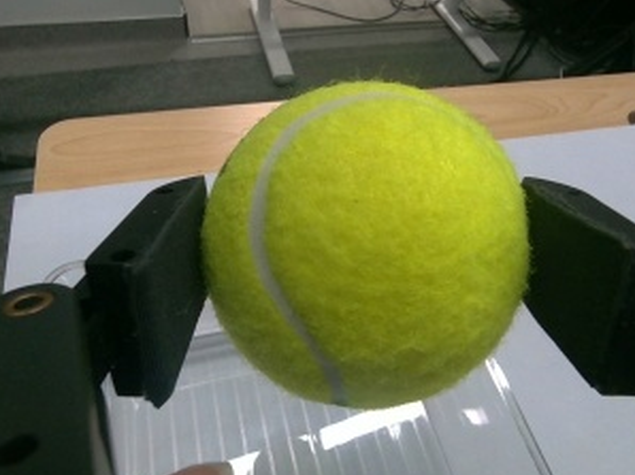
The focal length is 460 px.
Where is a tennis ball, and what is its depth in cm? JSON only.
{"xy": [365, 233], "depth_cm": 8.0}
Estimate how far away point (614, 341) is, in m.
0.081
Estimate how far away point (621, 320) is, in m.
0.079
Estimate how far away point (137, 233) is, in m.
0.084
